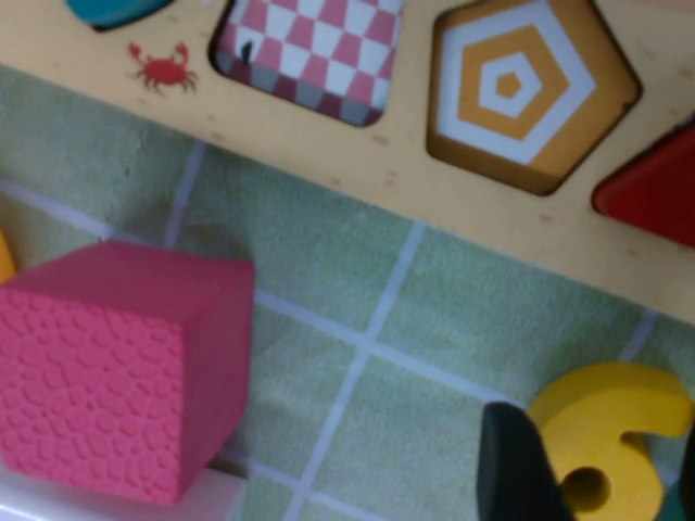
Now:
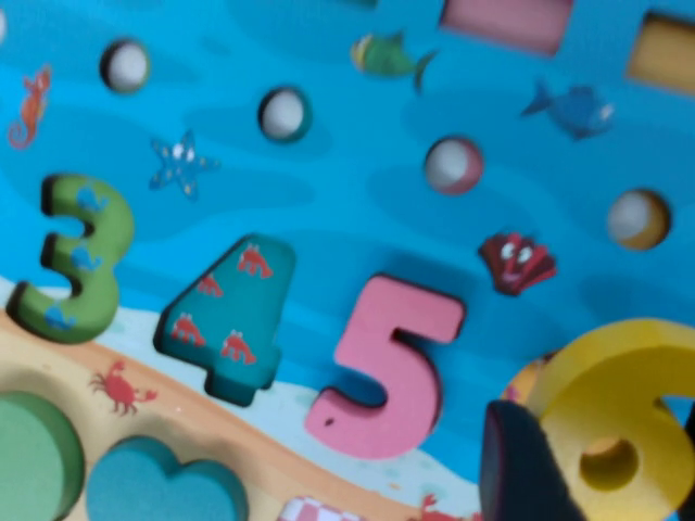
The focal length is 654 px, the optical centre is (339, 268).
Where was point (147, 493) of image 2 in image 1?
out of view
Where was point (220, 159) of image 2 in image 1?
out of view
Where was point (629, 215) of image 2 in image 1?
out of view
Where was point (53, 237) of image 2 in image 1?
out of view
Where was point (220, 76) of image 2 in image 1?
out of view
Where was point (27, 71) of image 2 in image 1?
out of view
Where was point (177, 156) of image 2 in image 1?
out of view
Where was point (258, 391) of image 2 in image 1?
out of view
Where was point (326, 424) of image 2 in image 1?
out of view
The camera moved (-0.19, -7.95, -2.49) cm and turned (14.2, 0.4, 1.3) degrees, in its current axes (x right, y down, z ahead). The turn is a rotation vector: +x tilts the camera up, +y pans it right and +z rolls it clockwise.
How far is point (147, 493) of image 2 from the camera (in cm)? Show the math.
Match in image 1: out of view, so can't triangulate
Depth ≈ 15.7 cm
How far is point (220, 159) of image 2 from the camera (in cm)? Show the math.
Match in image 1: out of view, so can't triangulate
Depth ≈ 15.7 cm
